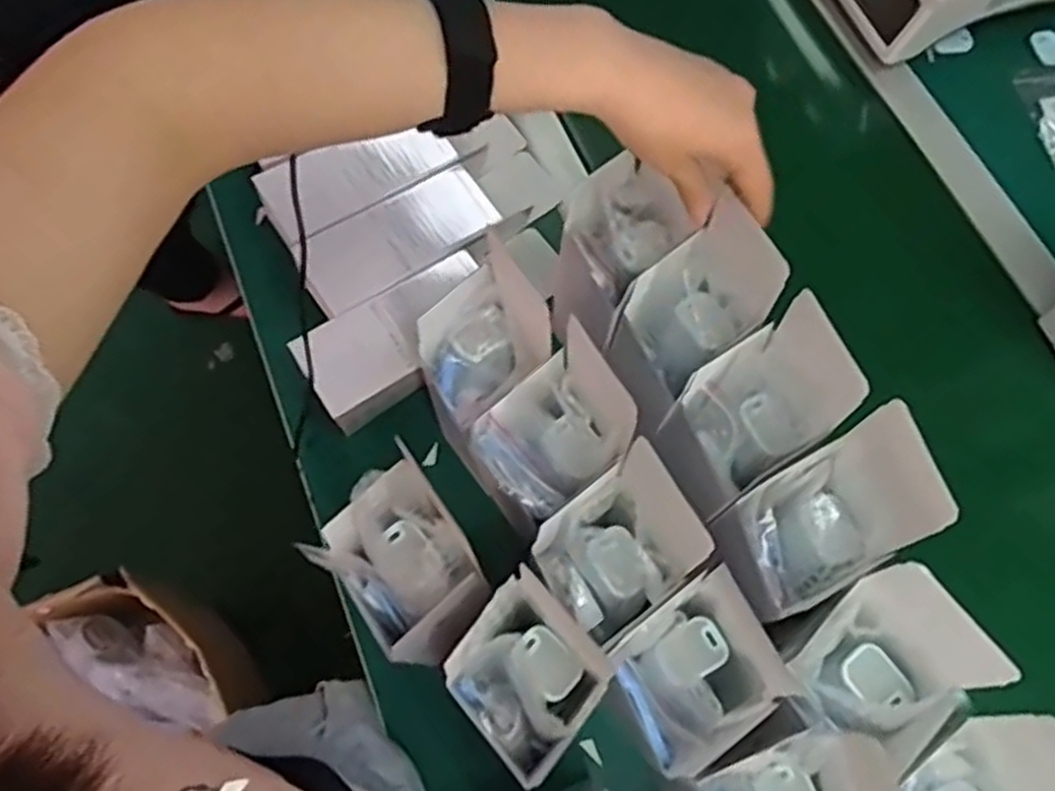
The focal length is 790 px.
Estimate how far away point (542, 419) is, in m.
0.452
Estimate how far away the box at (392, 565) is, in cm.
45.9
